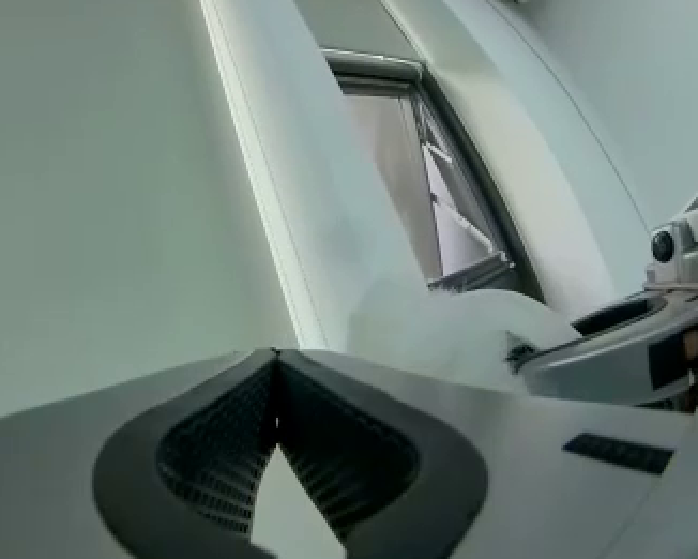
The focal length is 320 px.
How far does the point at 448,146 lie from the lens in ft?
3.534

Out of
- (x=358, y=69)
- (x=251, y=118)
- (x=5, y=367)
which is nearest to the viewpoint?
(x=5, y=367)

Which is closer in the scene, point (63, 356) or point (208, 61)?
point (63, 356)

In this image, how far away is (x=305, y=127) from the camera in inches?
16.83

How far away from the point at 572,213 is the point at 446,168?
438mm

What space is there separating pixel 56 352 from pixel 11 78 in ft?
1.742

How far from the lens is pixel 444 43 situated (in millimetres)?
979

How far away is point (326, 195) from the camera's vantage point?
0.431m

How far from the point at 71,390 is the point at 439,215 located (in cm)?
118.5

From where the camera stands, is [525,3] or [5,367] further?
[525,3]

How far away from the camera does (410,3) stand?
0.992m

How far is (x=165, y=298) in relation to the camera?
438 mm

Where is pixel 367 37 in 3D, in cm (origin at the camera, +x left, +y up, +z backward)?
(-10.0, 80.1, -91.1)

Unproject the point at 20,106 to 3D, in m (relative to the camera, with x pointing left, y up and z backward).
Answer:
(0.577, 0.281, -0.330)

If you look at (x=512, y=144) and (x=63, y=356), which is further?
(x=512, y=144)

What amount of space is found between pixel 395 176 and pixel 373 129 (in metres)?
0.213

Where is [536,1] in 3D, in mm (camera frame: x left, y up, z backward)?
(-1425, 1769, -1644)

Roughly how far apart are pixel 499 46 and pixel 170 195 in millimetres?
1271

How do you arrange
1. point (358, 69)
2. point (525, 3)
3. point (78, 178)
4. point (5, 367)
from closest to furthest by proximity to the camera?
point (5, 367), point (78, 178), point (358, 69), point (525, 3)

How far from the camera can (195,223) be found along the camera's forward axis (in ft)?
1.582

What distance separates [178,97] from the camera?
50.2cm

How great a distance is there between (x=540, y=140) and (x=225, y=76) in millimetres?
908

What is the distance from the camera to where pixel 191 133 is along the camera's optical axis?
1.654 ft
